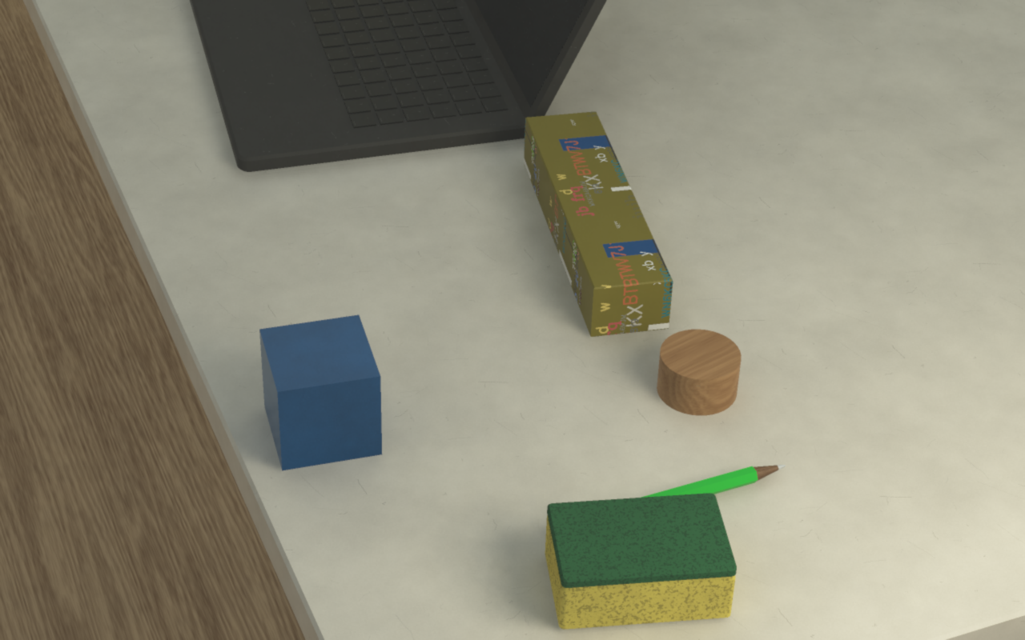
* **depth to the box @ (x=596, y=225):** 124 cm
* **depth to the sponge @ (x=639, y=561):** 101 cm
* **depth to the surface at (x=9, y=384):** 254 cm
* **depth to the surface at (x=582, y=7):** 135 cm
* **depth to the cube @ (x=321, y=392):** 108 cm
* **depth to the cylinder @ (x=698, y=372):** 115 cm
